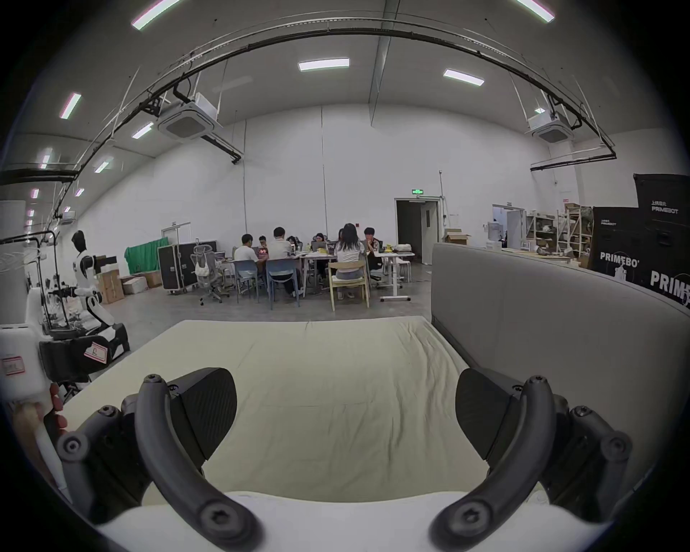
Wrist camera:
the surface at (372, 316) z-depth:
2.70 m
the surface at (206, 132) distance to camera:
2.63 m
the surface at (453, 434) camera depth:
0.44 m
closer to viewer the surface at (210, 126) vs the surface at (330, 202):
the surface at (210, 126)
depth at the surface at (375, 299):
3.46 m
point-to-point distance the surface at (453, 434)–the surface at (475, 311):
0.50 m
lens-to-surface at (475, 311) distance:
0.75 m
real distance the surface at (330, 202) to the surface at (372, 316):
4.28 m
